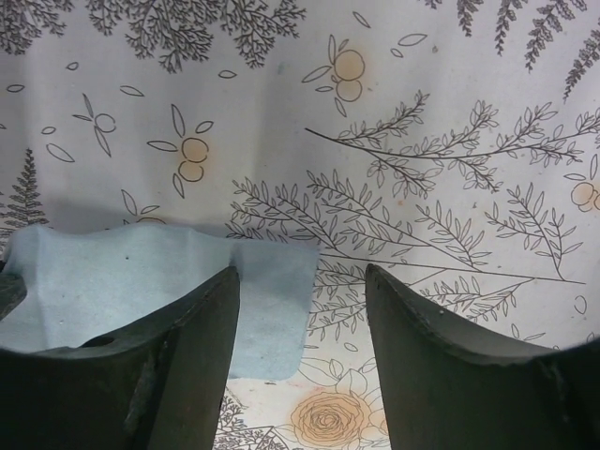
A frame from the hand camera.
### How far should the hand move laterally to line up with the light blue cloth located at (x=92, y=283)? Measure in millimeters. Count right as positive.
-85

